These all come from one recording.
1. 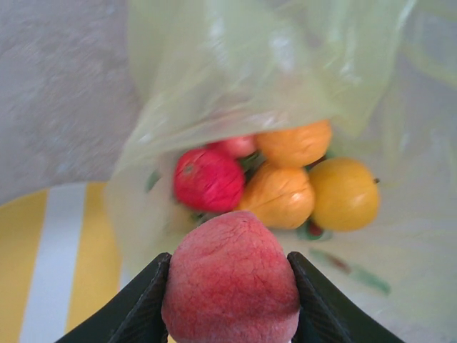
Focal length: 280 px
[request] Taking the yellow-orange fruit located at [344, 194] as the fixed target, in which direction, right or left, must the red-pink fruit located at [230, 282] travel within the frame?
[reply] Right.
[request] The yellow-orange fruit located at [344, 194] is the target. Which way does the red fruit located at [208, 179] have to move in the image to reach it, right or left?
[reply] Right.
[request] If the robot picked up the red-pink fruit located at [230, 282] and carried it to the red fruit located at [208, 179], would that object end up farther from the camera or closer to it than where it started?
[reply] Farther.
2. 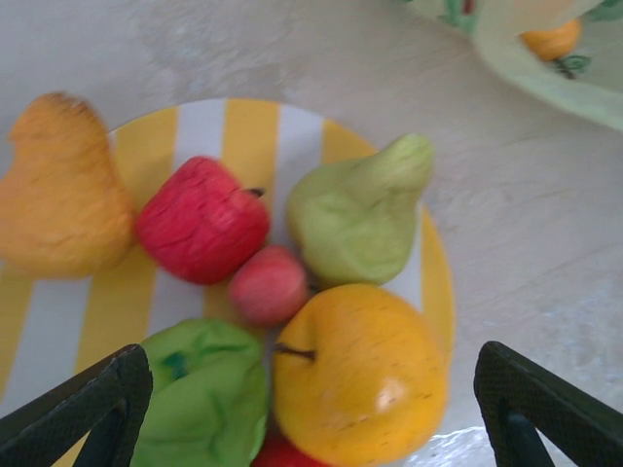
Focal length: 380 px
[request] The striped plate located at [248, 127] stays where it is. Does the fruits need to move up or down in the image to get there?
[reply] Up.
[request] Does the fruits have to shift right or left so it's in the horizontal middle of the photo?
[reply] Right.
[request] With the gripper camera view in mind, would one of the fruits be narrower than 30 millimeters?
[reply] No.
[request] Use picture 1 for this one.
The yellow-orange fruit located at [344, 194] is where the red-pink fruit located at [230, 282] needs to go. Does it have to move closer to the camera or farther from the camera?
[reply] Farther.
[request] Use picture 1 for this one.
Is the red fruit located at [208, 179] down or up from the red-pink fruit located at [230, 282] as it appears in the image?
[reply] Up.
